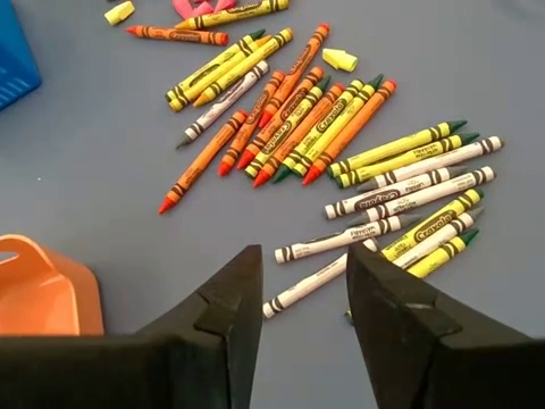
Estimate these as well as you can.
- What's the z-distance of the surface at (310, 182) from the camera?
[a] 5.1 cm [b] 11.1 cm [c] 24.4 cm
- c
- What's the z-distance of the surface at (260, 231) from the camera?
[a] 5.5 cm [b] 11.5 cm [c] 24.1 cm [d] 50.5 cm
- c
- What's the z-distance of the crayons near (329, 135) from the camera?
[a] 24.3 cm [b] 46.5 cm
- a
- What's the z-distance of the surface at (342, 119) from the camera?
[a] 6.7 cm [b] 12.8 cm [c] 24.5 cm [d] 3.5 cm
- c
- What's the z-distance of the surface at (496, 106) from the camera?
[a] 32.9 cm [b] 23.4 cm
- b
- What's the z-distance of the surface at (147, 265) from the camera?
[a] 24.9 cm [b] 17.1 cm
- a
